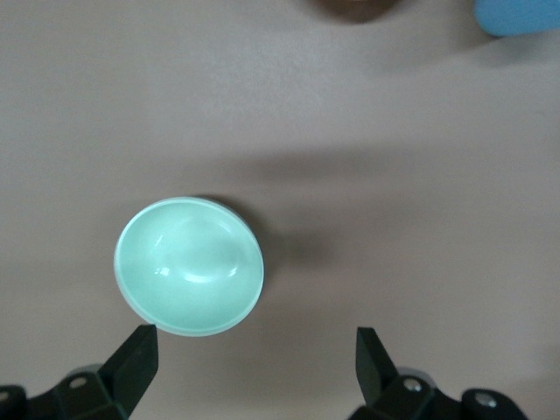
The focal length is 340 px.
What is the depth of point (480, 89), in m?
0.311
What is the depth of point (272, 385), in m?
0.404
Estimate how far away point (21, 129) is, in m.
0.326
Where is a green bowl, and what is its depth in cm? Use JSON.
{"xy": [189, 267], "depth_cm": 35.8}
